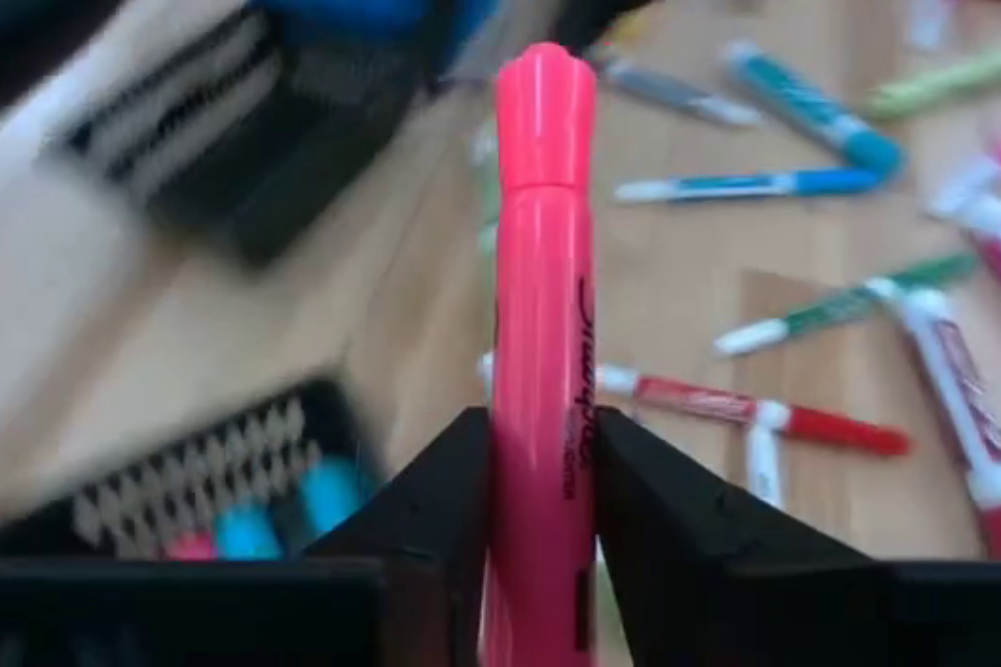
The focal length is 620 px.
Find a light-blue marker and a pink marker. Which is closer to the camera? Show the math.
Light-blue marker: pixel (789, 95), depth: about 34.6 cm
Pink marker: pixel (545, 421), depth: about 9.3 cm
Comparison: 9.3 < 34.6
Answer: pink marker
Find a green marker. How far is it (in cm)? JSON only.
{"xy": [838, 307], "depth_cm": 27.2}
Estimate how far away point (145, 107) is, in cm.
30.6
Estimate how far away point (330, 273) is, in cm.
28.8
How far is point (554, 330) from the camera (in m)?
0.096
